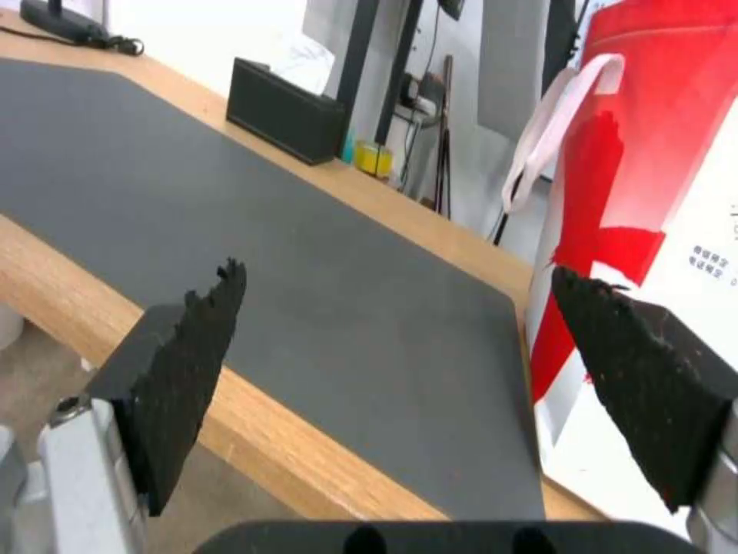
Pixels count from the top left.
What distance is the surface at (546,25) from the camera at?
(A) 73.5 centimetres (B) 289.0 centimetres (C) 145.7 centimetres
(C)
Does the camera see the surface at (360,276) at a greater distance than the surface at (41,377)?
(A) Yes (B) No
(B)
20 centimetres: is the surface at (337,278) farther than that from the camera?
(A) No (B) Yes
(B)
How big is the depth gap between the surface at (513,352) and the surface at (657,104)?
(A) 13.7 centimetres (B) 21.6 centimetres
(B)
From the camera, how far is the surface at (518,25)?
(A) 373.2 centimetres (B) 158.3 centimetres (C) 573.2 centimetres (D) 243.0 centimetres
(B)
